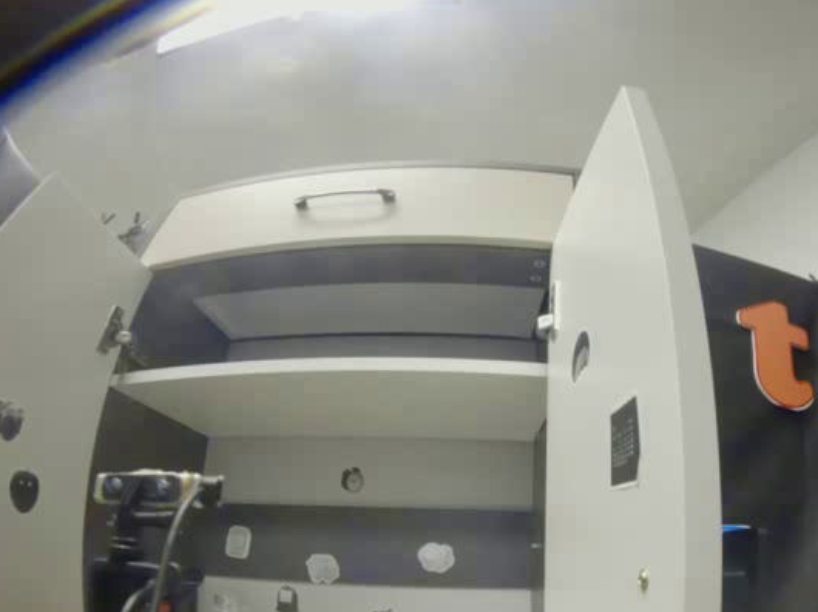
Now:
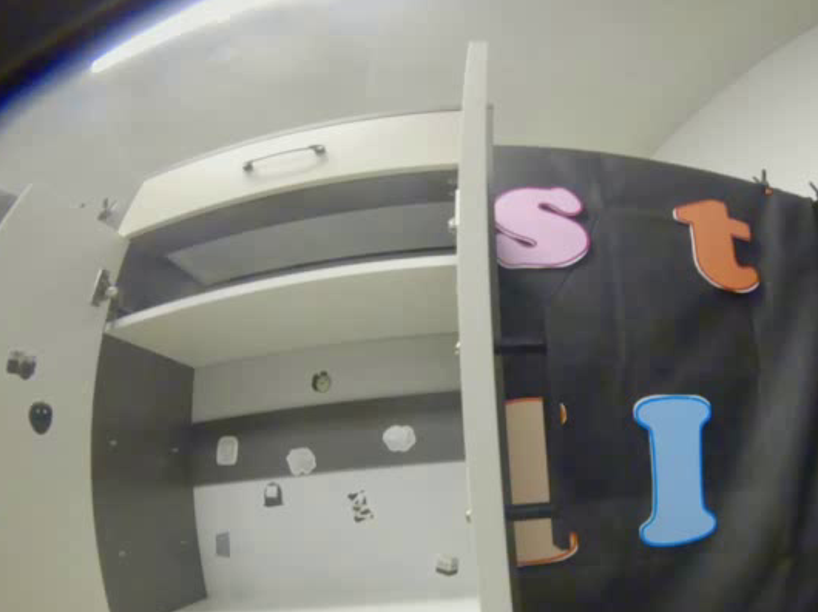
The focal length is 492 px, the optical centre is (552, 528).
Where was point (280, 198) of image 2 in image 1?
[334, 251]
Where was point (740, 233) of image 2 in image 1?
[798, 341]
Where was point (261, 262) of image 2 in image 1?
[299, 325]
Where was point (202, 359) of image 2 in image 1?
[219, 430]
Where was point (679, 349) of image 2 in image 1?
[734, 473]
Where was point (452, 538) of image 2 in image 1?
out of view
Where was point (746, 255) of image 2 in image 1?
[803, 367]
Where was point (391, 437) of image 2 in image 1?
[427, 554]
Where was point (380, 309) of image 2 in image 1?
[438, 410]
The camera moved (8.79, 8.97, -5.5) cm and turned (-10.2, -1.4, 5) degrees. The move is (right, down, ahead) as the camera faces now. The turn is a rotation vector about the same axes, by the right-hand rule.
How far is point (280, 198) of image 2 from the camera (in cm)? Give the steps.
In image 1: (334, 251)
Lens distortion: too large to triangulate
Estimated depth ≈ 40.8 cm
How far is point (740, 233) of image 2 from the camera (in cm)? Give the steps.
In image 1: (798, 341)
Lens distortion: too large to triangulate
Estimated depth ≈ 85.0 cm
